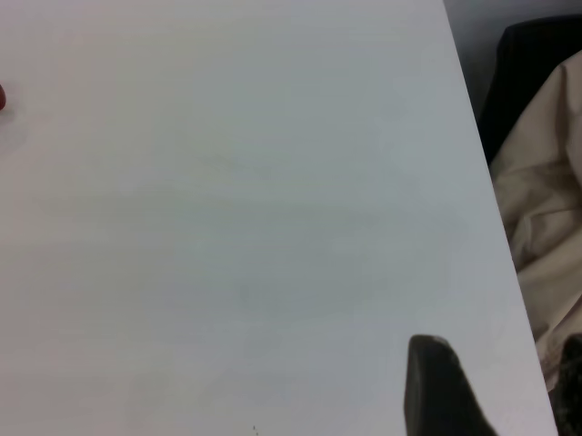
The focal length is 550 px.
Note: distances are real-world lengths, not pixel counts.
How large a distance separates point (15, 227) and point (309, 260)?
25.4 cm

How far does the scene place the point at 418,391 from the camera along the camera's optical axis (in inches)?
4.22

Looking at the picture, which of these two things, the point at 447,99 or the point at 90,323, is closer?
the point at 90,323

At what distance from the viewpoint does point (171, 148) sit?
1.750 feet

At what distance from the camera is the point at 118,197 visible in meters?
0.501

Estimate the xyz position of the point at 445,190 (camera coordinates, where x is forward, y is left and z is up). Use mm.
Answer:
(533, -153, 31)

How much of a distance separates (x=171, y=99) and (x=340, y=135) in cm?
17.5

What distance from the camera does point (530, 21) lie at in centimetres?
82.5

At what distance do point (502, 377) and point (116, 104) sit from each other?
432 mm

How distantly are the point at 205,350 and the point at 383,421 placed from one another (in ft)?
0.479

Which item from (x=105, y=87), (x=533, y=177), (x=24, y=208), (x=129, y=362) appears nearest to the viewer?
(x=129, y=362)

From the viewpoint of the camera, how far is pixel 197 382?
1.388 ft

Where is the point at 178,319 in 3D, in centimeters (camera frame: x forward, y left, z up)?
(44.7, 8.7, -7.8)

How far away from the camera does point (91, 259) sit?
0.468 metres

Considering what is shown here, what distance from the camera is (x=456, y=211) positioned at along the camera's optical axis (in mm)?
522

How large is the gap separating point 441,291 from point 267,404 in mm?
177

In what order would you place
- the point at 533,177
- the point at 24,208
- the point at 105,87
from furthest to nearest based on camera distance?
the point at 533,177 > the point at 105,87 > the point at 24,208

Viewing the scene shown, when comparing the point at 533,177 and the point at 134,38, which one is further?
the point at 533,177

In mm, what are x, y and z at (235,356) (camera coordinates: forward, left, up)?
(435, 39, -105)

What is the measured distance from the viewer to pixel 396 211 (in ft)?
1.696

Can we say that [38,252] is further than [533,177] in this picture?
No

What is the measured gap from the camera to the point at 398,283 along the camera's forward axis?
0.479 metres

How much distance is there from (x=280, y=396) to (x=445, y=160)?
11.20 inches
